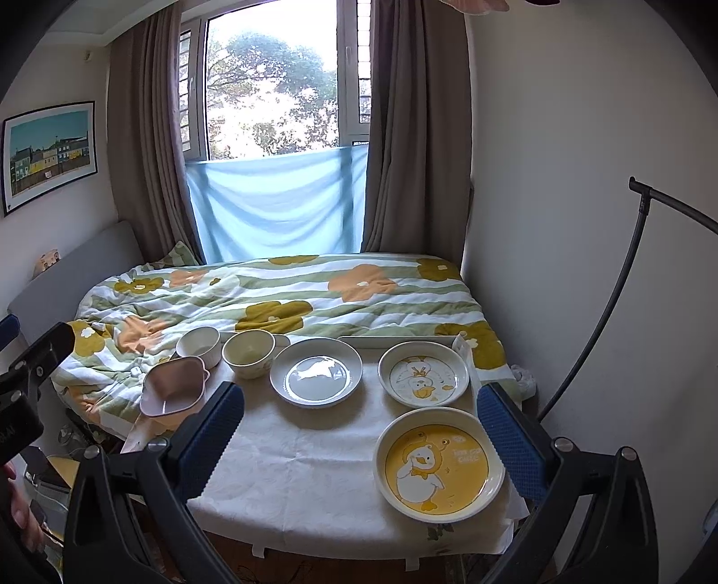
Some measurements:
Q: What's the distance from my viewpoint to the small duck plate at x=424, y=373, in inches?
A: 20.3 in
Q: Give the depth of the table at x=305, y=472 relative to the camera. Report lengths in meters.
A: 0.349 m
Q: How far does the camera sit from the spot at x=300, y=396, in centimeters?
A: 47.5 cm
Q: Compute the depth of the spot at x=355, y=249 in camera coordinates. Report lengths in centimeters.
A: 164.5 cm
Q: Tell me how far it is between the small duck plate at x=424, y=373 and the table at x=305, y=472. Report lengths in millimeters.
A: 289 mm
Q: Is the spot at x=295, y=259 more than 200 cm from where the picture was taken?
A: No
